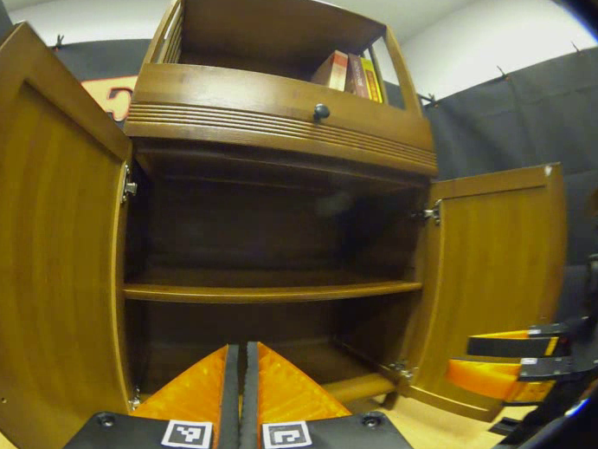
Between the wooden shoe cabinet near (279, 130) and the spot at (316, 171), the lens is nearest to the wooden shoe cabinet near (279, 130).
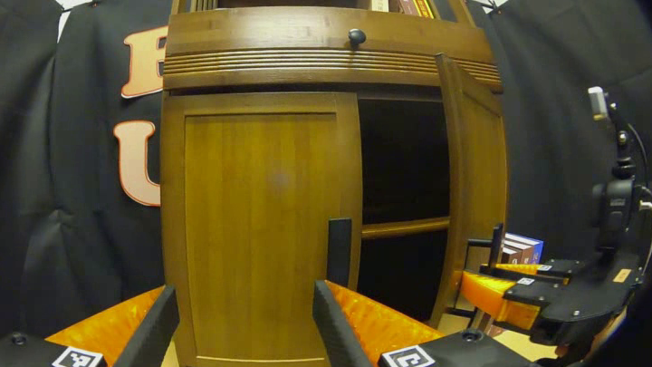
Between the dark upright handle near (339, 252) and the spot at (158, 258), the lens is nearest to the dark upright handle near (339, 252).
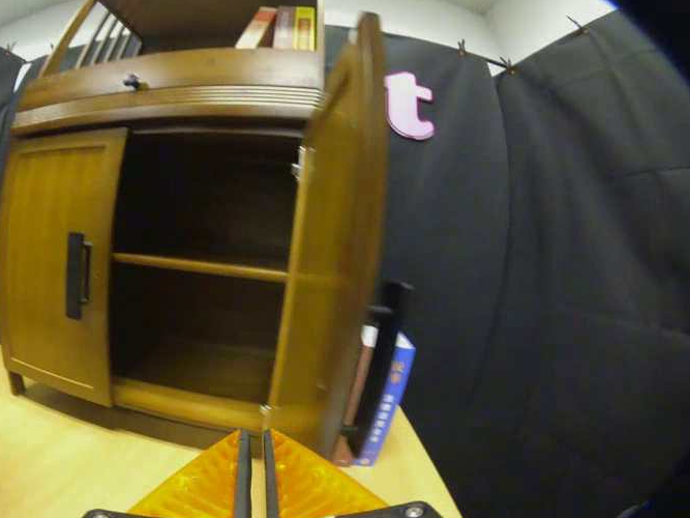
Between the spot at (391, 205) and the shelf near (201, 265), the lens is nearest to the shelf near (201, 265).
